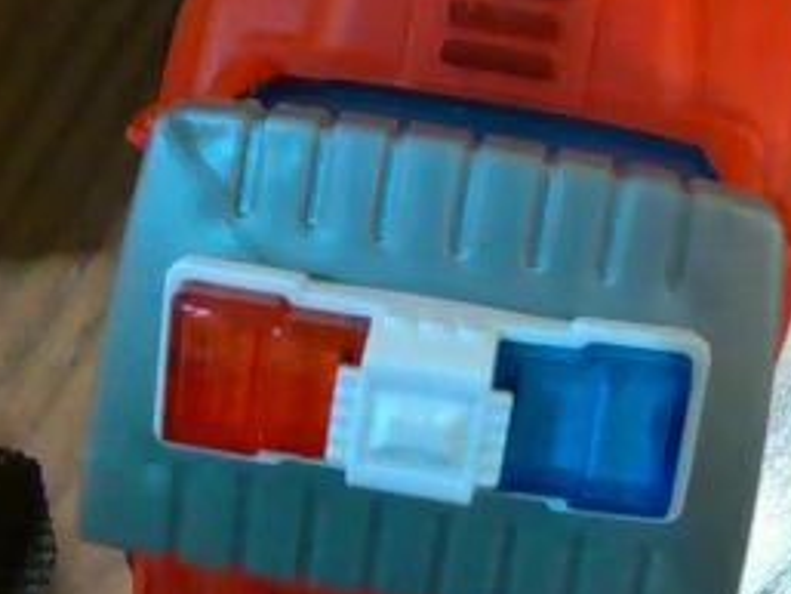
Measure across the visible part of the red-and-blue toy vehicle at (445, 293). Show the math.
Physical span ~ 4.5 cm
Edge pixels: (128, 246), (776, 343)
Span in pixels = sqrt((776 - 128)**2 + (343 - 246)**2) = 655 px
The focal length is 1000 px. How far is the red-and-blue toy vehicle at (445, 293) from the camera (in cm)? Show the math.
Distance = focal length * physical span / span in pixels = 1000 * 4.5 / 655 = 6.9 cm
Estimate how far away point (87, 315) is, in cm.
13.1
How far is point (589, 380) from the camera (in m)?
0.068
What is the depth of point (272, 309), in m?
0.067
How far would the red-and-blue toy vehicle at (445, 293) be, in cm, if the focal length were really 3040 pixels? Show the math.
Distance = focal length * physical span / span in pixels = 3040 * 4.5 / 655 = 20.9 cm
